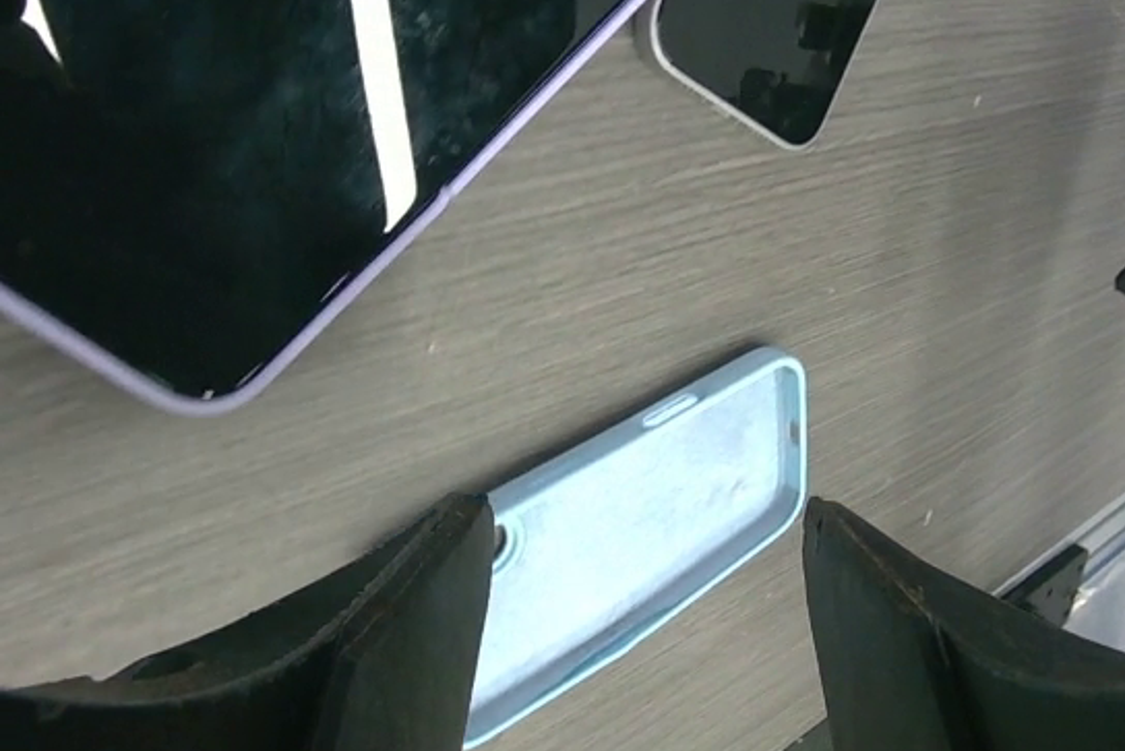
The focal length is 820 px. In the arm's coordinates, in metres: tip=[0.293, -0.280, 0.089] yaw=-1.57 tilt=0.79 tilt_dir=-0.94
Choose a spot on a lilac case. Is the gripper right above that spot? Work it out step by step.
Lilac case: at (15, 307)
Going straight down, the gripper lands at: (459, 380)
Offset right in the image ≈ -0.080 m
Offset up in the image ≈ 0.039 m
Image right, in the arm's axes = (cos(yaw), sin(yaw)) = (cos(-1.57), sin(-1.57)) = (0.001, -1.000)
Image up, in the arm's axes = (-sin(yaw), cos(yaw)) = (1.000, 0.001)
Move = offset right * image right + offset up * image up = -0.080 * (0.001, -1.000) + 0.039 * (1.000, 0.001) = (0.039, 0.080) m
New position = tip + move = (0.293, -0.280) + (0.039, 0.080) = (0.332, -0.200) m
Length of the move = sqrt(0.039^2 + 0.080^2) = 0.089 m
Lined up (within 0.02 m)? 0.089 >= 0.02, so no
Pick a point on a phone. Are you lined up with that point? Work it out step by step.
Phone: at (759, 13)
Going straight down, the gripper lands at: (459, 380)
Offset right in the image ≈ 0.087 m
Offset up in the image ≈ 0.083 m
Image right, in the arm's axes = (cos(yaw), sin(yaw)) = (cos(-1.57), sin(-1.57)) = (0.001, -1.000)
Image up, in the arm's axes = (-sin(yaw), cos(yaw)) = (1.000, 0.001)
Move = offset right * image right + offset up * image up = 0.087 * (0.001, -1.000) + 0.083 * (1.000, 0.001) = (0.083, -0.087) m
New position = tip + move = (0.293, -0.280) + (0.083, -0.087) = (0.376, -0.367) m
Length of the move = sqrt(0.083^2 + (-0.087)^2) = 0.120 m
Lined up (within 0.02 m)? 0.120 >= 0.02, so no
